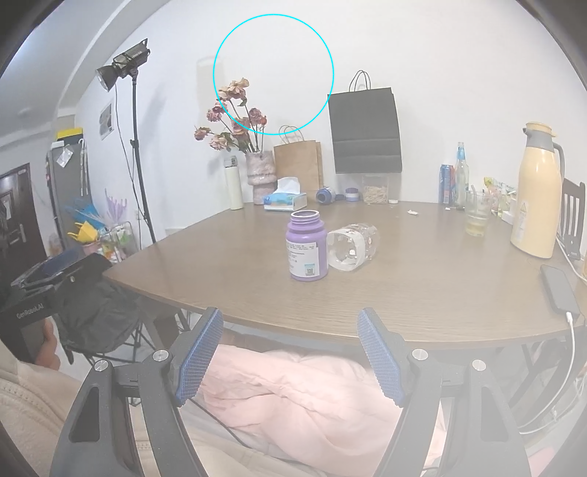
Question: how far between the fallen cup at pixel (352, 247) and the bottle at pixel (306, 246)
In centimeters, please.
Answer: 7.8 cm

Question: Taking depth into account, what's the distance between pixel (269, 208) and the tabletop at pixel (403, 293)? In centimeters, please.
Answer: 63.6 cm

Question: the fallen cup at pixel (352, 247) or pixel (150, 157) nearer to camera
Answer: The fallen cup at pixel (352, 247)

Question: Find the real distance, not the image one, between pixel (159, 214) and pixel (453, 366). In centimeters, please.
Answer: 175.8 cm

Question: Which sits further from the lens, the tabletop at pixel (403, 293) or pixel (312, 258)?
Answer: Pixel (312, 258)

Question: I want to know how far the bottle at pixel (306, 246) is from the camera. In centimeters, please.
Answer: 32.0 cm

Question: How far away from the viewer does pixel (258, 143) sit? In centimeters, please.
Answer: 92.3 cm

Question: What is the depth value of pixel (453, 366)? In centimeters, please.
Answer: 6.3 cm

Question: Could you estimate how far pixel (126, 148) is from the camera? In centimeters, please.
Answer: 135.9 cm

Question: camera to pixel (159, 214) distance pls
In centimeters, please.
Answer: 145.6 cm

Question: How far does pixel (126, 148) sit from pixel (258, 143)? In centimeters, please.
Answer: 132.5 cm

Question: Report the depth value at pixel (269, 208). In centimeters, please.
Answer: 83.3 cm

